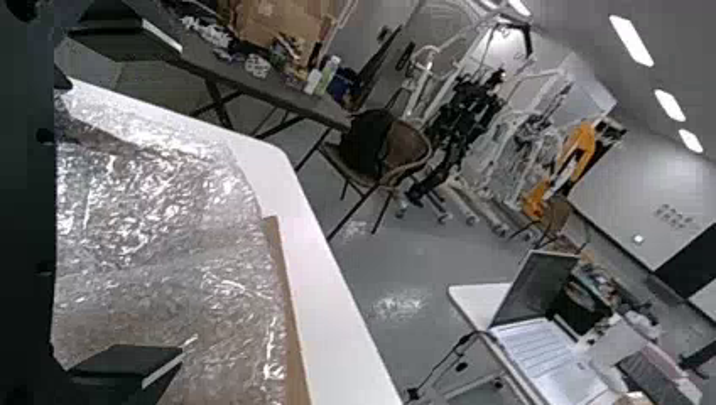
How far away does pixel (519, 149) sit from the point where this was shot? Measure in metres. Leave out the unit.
3.824
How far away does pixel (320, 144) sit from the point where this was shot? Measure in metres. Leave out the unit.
2.168
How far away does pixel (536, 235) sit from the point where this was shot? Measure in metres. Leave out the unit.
5.107
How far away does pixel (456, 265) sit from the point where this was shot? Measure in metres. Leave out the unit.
3.003
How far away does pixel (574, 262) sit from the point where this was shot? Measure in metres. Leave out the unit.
1.100
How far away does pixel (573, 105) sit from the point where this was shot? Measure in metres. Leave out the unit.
6.590
